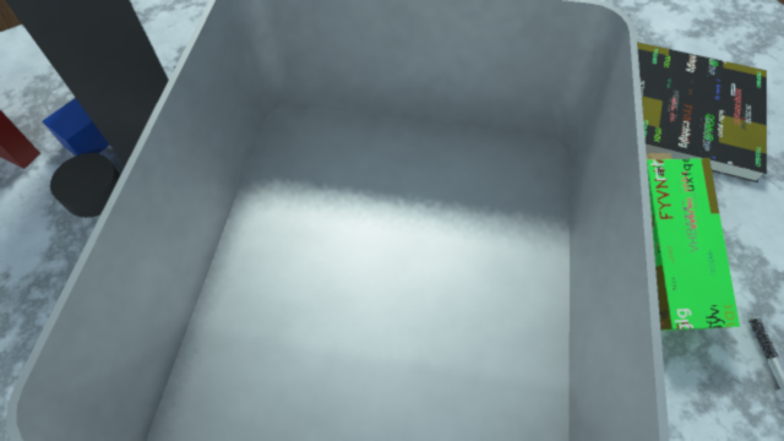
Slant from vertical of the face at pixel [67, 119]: 90°
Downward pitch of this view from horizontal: 60°
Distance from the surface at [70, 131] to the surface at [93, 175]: 54 millimeters
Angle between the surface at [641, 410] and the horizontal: 90°
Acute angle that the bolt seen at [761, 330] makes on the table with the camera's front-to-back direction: 7°
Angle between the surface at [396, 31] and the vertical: 0°
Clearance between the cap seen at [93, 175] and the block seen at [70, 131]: 10 millimeters
